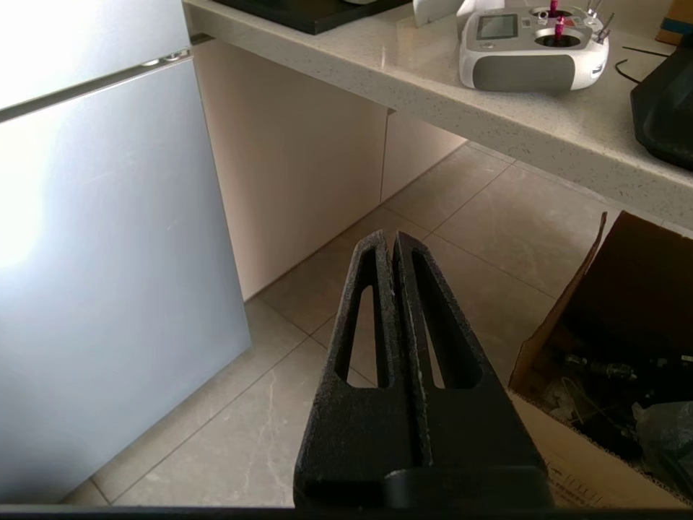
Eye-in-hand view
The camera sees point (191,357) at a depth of one hundred six centimetres.
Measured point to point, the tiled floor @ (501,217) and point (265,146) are ninety-four centimetres apart.
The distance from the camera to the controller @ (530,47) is forty-nine centimetres.
